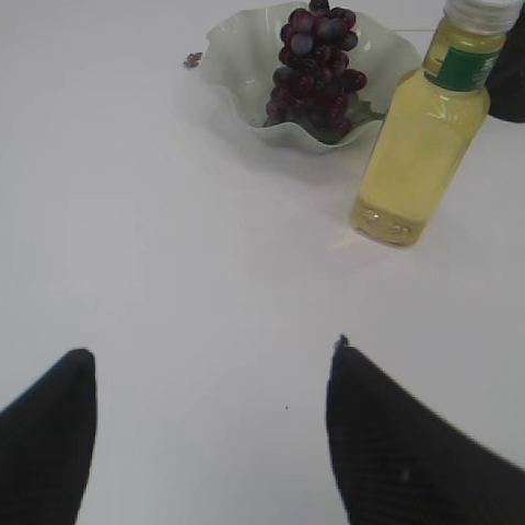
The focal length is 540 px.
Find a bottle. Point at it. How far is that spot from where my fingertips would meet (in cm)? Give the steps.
Where the fingertips would meet: at (212, 386), depth ~ 12.0 cm
Bottle: at (439, 109), depth ~ 35.0 cm
Ahead = object depth - fingertip depth = 35.0 - 12.0 = 23.0 cm
Right of the fingertips ~ 15.1 cm
Down from the fingertips ~ -11.9 cm
Total distance = sqrt(ahead**2 + right**2 + down**2) = sqrt(23.0**2 + 15.1**2 + (-11.9)**2) = 30.0 cm
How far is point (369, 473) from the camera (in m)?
0.096
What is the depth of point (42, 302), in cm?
40.5
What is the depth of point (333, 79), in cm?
48.2
